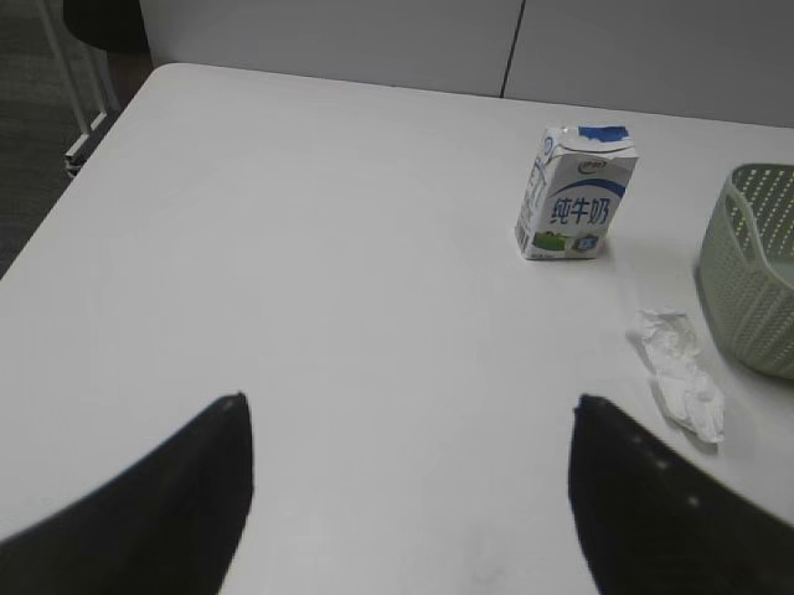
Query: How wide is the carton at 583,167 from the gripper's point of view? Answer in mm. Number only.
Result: 72
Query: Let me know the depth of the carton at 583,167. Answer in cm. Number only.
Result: 45.6
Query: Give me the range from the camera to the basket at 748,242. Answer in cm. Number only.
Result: 44.2
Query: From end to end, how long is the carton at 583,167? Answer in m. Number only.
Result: 0.113
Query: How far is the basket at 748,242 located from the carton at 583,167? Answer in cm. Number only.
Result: 12.8
